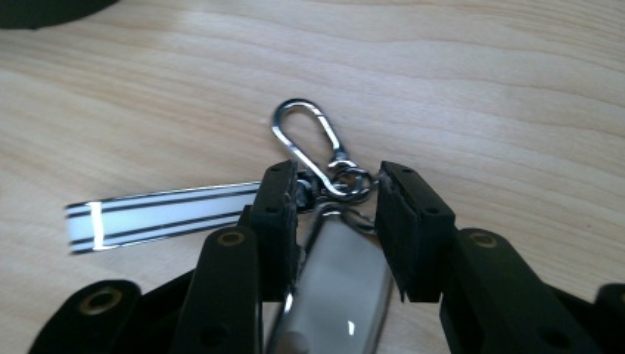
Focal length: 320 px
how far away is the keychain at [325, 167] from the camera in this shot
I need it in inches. About 5.0 inches.
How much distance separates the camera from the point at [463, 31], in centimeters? 13.5 centimeters.
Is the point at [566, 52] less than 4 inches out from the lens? No.
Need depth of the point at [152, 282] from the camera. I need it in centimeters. The camera is 12.7 centimeters from the point at [152, 282].
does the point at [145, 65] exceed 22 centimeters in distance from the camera No.
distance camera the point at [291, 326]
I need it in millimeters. 100 millimeters from the camera.
